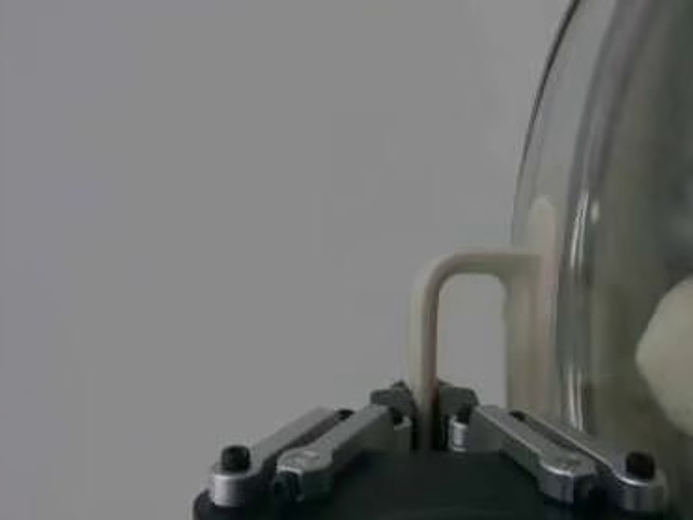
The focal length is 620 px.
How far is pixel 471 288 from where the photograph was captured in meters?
0.523

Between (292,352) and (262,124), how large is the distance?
0.659 ft

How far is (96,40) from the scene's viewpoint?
0.550 metres

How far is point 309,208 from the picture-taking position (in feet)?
1.776

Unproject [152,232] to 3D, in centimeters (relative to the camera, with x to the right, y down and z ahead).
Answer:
(-16.7, -2.4, 54.8)

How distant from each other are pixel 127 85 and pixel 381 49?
22.4 centimetres

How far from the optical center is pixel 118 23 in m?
0.549

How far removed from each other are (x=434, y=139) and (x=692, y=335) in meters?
0.320

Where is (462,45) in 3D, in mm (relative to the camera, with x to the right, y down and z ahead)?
(101, -186, 524)

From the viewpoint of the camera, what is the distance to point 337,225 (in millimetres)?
538

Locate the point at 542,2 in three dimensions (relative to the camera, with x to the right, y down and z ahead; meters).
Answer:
(0.171, -0.223, 0.515)

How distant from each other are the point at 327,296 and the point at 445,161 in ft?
0.508

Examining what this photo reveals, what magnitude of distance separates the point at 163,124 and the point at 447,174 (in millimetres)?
251

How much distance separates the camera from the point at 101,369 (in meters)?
0.545

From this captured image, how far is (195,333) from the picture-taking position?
1.784 ft

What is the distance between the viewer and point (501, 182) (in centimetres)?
52.2

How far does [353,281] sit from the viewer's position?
0.533 meters

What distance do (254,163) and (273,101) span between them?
2.25 inches
